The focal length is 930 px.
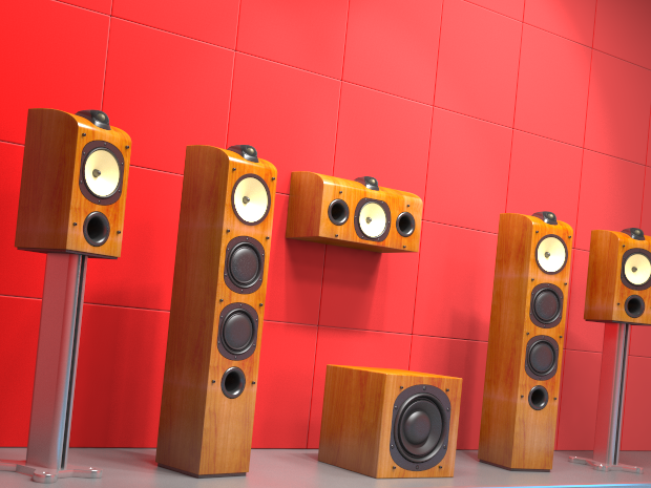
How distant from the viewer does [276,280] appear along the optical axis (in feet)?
11.9

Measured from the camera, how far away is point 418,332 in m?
4.06

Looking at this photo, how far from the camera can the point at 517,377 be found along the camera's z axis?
370cm

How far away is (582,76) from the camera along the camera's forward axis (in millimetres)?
4699

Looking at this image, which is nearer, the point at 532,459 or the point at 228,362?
the point at 228,362

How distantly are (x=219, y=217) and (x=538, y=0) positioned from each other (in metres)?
2.37

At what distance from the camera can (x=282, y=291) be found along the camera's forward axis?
12.0 ft

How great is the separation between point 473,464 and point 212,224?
1598mm

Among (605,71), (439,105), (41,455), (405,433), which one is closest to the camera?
(41,455)

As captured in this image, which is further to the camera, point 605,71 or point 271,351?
point 605,71

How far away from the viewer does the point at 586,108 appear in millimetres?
4716

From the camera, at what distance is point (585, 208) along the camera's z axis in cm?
471

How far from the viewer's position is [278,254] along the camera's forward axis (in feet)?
11.9

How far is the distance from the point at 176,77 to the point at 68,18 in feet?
1.42

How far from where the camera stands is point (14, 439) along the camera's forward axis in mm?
3019

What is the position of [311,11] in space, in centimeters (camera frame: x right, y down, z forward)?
(-6, -92, 375)

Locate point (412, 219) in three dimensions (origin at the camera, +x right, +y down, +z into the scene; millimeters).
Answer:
(344, -94, 3737)

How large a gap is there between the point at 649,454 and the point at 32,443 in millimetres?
3365

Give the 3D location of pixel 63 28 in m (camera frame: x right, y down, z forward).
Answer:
(-0.88, -0.72, 3.16)

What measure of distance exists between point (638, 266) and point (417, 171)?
3.43 ft

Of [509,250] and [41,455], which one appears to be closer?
[41,455]

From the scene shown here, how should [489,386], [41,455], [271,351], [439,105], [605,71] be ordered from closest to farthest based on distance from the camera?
1. [41,455]
2. [271,351]
3. [489,386]
4. [439,105]
5. [605,71]

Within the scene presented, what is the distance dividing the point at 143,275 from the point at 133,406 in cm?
47
